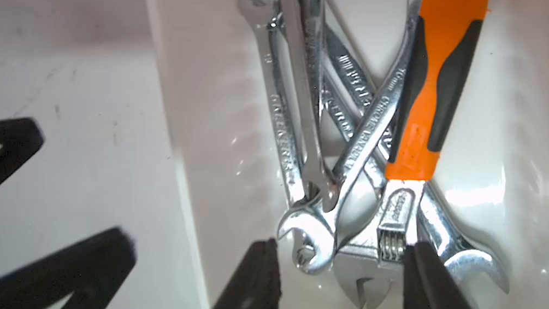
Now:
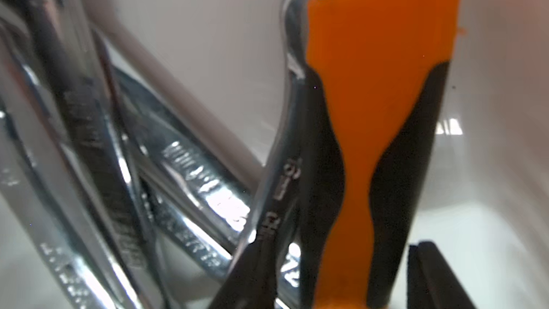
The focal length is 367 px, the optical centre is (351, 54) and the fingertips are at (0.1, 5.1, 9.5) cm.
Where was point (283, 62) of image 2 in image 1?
[403, 26]
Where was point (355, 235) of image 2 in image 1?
[427, 104]
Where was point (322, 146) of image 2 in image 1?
[420, 51]
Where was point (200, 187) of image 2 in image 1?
[351, 82]
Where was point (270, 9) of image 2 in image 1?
[402, 0]
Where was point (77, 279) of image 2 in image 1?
[282, 118]
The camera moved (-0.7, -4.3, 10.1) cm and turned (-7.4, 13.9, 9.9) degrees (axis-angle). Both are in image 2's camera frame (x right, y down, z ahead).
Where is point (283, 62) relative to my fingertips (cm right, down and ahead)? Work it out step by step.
In image 1: (403, 26)
Lens distortion: small
Without the rotation = (403, 26) rotated by (7.4, -13.9, -9.9) degrees = (304, -23)
Disparity in y = -23 − 62 = -85 px
Pixels from centre = -23 − 54 = -77 px
Depth = (focal length × move down − pixels from centre × move ahead) ÷ disparity = (367 × (-4.3) − (-77) × 10.1) ÷ (-85) = (-1578.1 − (-777.7)) ÷ (-85) = -800.4 ÷ (-85) = 9.4 cm
Right of the camera = (x − centre x) × depth ÷ focal length = (283 − 351) × 9.4 ÷ 367 = -1.7 cm
Down from the camera = (y − centre y) × depth ÷ focal length = (62 − 54) × 9.4 ÷ 367 = 0.2 cm
Offset = (right, down, depth) − fingertips = (-1.7, 0.2, 9.4) − (0.1, 5.1, 9.5) = (-1.8, -4.9, -0.1) cm
If I closed now, would that point be between the fingertips? no
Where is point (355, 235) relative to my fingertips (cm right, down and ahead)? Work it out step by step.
In image 1: (427, 104)
Lens distortion: small
Without the rotation = (427, 104) rotated by (7.4, -13.9, -9.9) degrees = (340, 50)
Disparity in y = 50 − 235 = -185 px
Pixels from centre = 50 − 54 = -4 px
Depth = (focal length × move down − pixels from centre × move ahead) ÷ disparity = (367 × (-4.3) − (-4) × 10.1) ÷ (-185) = (-1578.1 − (-40.4)) ÷ (-185) = -1537.7 ÷ (-185) = 8.3 cm
Right of the camera ≈ 0.1 cm
Down from the camera ≈ 3.8 cm
Offset = (right, down, depth) − fingertips = (0.1, 3.8, 8.3) − (0.1, 5.1, 9.5) = (0.0, -1.3, -1.2) cm
If I closed now, would that point be between the fingertips? maybe
